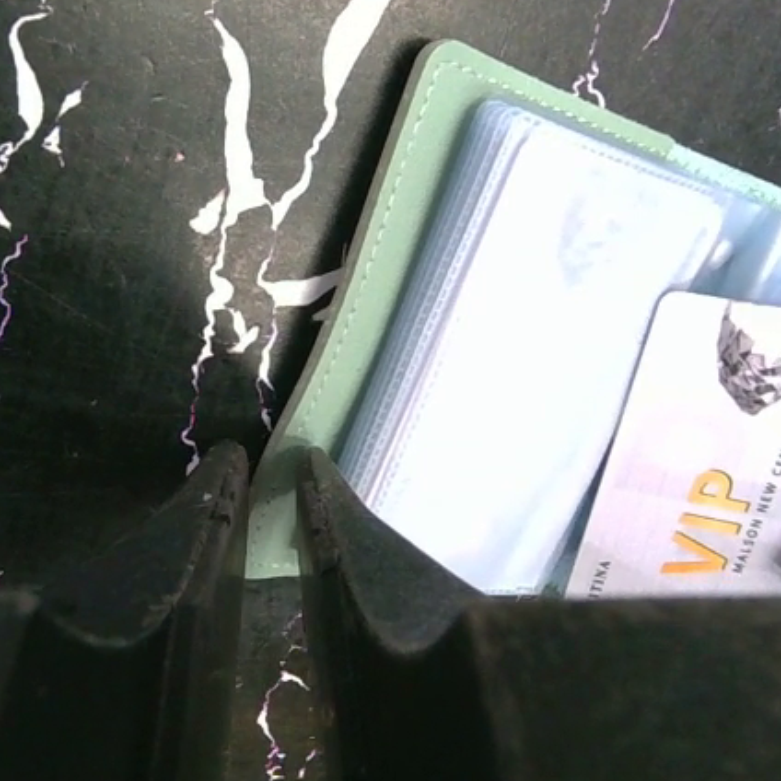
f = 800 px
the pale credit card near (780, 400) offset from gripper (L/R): 10.0 centimetres to the right.
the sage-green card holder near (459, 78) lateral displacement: 3.1 centimetres to the right.
